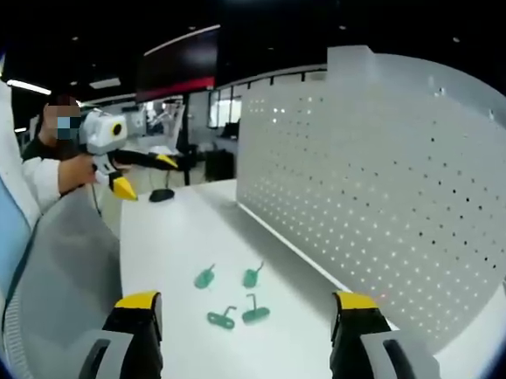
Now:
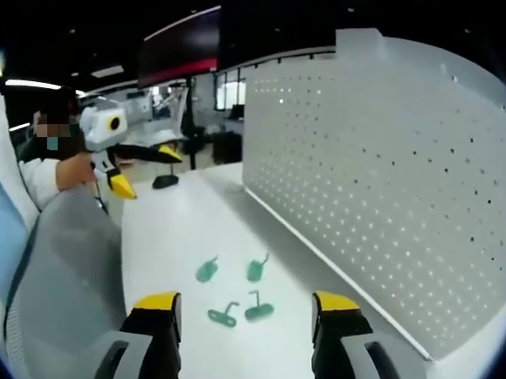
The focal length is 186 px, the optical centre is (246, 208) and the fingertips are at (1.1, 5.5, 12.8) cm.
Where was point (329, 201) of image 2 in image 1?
[319, 212]
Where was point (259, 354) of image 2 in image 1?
[258, 354]
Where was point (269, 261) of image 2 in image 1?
[263, 269]
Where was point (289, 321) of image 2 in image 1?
[284, 324]
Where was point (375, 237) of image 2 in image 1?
[362, 242]
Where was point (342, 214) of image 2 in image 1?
[331, 223]
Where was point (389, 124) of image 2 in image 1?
[375, 140]
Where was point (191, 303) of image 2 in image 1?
[190, 307]
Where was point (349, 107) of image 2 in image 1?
[337, 126]
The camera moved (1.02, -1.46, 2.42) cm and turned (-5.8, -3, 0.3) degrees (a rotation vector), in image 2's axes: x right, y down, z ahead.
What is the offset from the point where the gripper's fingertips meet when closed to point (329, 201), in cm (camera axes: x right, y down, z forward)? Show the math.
Match in image 1: (319, 212)
Lens distortion: small
Without the rotation = (319, 212) rotated by (5.8, 3, -0.3) degrees = (331, 193)
Disparity in y = 193 - 201 = -8 px, too small to triangulate
Depth by eye ≈ 30.7 cm
Right of the camera ≈ 14.9 cm
Down from the camera ≈ -1.2 cm
Offset = (right, down, depth) - fingertips = (14.9, -1.2, 30.7) - (1.1, 5.5, 12.8) = (13.8, -6.7, 17.9) cm
Between the fingers? no
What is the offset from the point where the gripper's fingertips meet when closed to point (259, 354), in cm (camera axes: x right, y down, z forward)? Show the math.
Match in image 1: (258, 354)
Lens distortion: large, but it has little effect on this depth
Without the rotation = (258, 354) rotated by (5.8, 3, -0.3) degrees = (267, 326)
Disparity in y = 326 - 354 = -28 px
Pixels from centre = 326 - 208 = 118 px
Depth = (focal length · move down - pixels from centre · move ahead) / disparity = (186 · (-1.46) - 118 · 2.42) / (-28) = (-271.56 - 285.56) / (-28) = -557.12 / (-28) = 19.9 cm
Right of the camera ≈ 1.9 cm
Down from the camera ≈ 20.5 cm
Offset = (right, down, depth) - fingertips = (1.9, 20.5, 19.9) - (1.1, 5.5, 12.8) = (0.8, 15.0, 7.1) cm
Between the fingers? no
